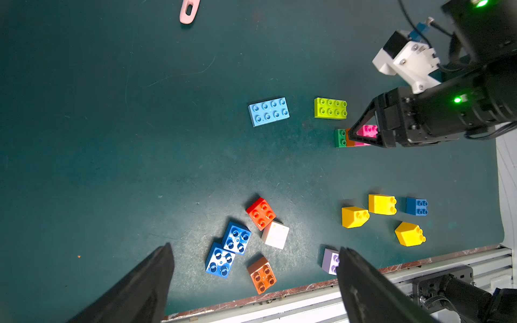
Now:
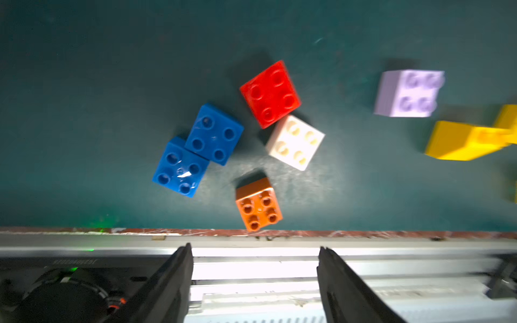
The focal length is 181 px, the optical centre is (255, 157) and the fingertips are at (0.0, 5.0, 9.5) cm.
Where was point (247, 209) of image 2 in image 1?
[257, 279]
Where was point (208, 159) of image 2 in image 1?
[235, 253]
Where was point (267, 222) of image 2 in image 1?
[269, 285]
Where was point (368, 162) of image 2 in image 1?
[315, 236]
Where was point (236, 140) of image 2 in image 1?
[248, 240]
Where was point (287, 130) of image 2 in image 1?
[272, 229]
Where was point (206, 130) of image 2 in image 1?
[234, 237]
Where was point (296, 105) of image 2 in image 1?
[274, 217]
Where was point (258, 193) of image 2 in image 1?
[261, 267]
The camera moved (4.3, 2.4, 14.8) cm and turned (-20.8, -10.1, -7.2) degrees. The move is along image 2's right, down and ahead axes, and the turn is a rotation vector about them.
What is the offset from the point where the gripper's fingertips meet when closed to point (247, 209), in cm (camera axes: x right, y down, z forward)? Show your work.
In image 1: (257, 279)
Lens distortion: small
With the camera's turn undone = (257, 279) rotated by (20.8, 10.1, 7.2) degrees = (277, 201)
Disparity in x = 277 - 247 = 30 px
Pixels from centre = 277 - 255 = 22 px
Depth = (focal length × move right - pixels from centre × move ahead) / disparity = (181 × 4.3 - 22 × 14.8) / 30 = (778.3 - 325.6) / 30 = 452.7 / 30 = 15.1 cm
Right of the camera ≈ -0.7 cm
Down from the camera ≈ 4.1 cm
From the fingertips = (right, down, depth) - fingertips = (-0.7, 4.1, 15.1) - (0.0, 5.0, 9.5) = (-0.7, -0.9, 5.6) cm
Between the fingers? no
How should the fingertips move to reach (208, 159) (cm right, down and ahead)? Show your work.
In image 1: (235, 253)
Lens distortion: small
With the camera's turn undone = (235, 253) rotated by (20.8, 10.1, 7.2) degrees = (261, 178)
Disparity in x = 261 - 208 = 53 px
Pixels from centre = 261 - 255 = 6 px
Depth = (focal length × move right - pixels from centre × move ahead) / disparity = (181 × 4.3 - 6 × 14.8) / 53 = (778.3 - 88.8) / 53 = 689.5 / 53 = 13.0 cm
Right of the camera = (x - centre x) × depth / focal length = (208 - 255) × 13.0 / 181 = -3.4 cm
Down from the camera = (y - centre y) × depth / focal length = (159 - 157) × 13.0 / 181 = 0.1 cm
From the fingertips = (right, down, depth) - fingertips = (-3.4, 0.1, 13.0) - (0.0, 5.0, 9.5) = (-3.4, -4.9, 3.5) cm
Between the fingers? no
